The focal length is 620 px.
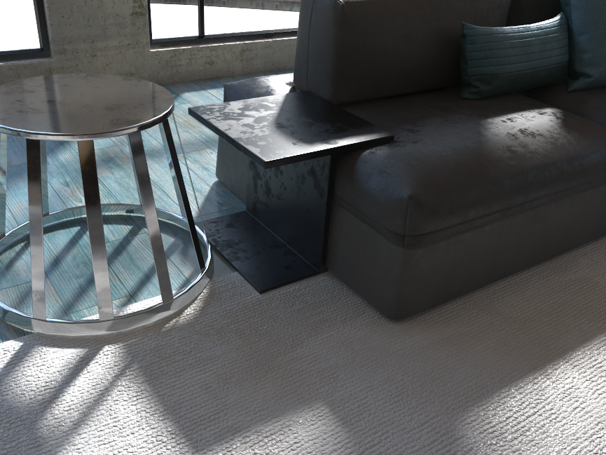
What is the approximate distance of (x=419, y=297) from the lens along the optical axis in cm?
159

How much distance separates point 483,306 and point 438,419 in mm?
468

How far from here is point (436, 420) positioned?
4.29ft

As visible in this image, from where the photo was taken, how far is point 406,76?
6.61 feet

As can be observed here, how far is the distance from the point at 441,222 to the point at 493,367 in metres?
0.37

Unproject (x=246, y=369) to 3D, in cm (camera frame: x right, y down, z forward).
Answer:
(-13, 33, 141)

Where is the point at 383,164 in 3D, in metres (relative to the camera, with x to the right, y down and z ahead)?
(0.20, -0.16, 1.56)

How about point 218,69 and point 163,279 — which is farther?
point 218,69

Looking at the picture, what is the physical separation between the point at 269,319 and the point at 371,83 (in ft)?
2.74

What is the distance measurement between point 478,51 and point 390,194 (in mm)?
782

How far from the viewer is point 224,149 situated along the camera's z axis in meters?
2.15

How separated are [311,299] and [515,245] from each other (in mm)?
601

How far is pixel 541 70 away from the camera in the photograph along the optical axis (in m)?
2.13

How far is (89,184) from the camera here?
1.38 metres

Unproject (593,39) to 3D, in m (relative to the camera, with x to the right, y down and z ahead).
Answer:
(1.02, -0.66, 2.18)

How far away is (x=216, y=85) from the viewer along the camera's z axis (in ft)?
10.7

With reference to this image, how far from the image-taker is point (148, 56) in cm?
311

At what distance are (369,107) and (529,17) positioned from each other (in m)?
0.81

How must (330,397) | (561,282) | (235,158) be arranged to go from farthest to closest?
1. (235,158)
2. (561,282)
3. (330,397)

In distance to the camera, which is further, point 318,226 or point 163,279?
point 318,226

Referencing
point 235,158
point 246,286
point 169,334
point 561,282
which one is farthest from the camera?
point 235,158

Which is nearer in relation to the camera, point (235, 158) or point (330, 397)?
point (330, 397)

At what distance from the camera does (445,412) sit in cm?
133
